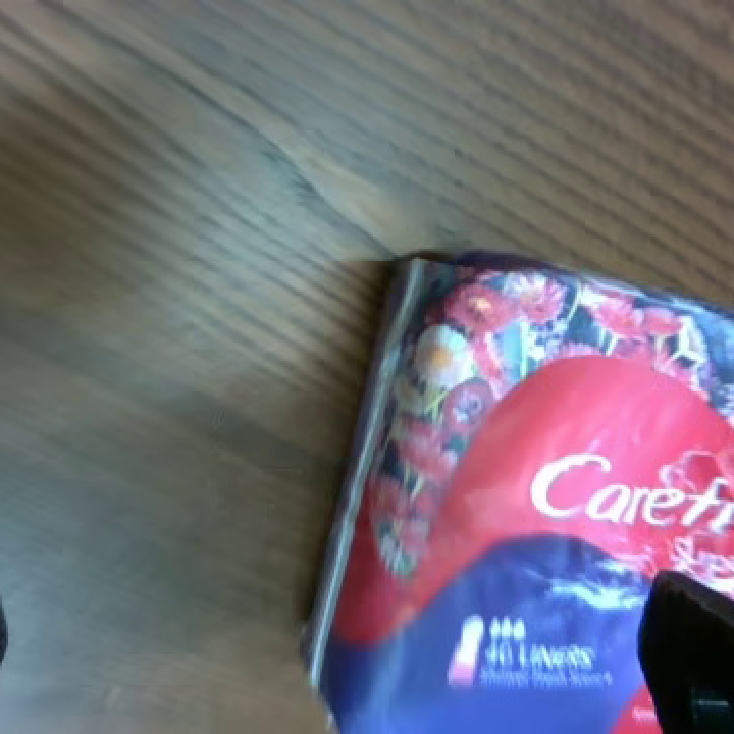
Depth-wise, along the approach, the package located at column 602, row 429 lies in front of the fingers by 58 millimetres.
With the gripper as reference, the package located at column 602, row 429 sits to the right.
